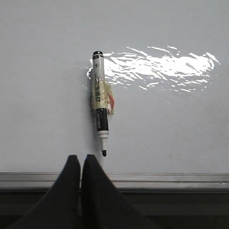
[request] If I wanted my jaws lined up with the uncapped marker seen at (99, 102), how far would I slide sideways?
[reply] Right 26 mm
